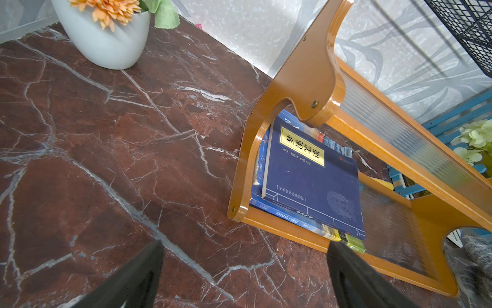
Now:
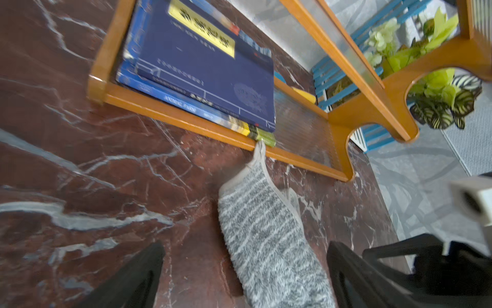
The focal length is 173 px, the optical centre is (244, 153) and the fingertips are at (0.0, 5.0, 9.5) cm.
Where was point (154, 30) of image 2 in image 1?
[273, 159]
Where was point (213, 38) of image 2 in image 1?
[308, 152]
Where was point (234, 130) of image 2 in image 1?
[326, 237]
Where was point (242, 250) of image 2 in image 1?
out of view
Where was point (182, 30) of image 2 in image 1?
[289, 153]
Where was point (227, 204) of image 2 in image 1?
out of view
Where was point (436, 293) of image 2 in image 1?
out of view
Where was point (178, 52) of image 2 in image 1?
[287, 174]
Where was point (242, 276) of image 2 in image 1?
out of view
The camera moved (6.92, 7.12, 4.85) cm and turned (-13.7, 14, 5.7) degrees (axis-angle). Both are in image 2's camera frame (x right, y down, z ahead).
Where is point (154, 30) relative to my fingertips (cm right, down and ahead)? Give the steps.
Same point in image 1: (273, 159)
Lens distortion: small, but non-square pixels can throw off triangulation
Depth ~ 17.9 cm
Right of the camera ~ -9.4 cm
Down from the camera ~ -11.9 cm
From the fingertips = (right, down, depth) - fingertips = (-9.4, -11.9, 17.9) - (0.0, 5.0, 9.5) = (-9.4, -16.9, 8.4) cm
Between the fingers? no
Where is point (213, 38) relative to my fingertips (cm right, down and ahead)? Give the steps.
Same point in image 1: (308, 152)
Lens distortion: small, but non-square pixels can throw off triangulation
Depth ~ 23.3 cm
Right of the camera ~ -4.3 cm
Down from the camera ~ -14.5 cm
From the fingertips = (right, down, depth) - fingertips = (-4.3, -14.5, 23.3) - (0.0, 5.0, 9.5) = (-4.3, -19.5, 13.8) cm
Between the fingers? no
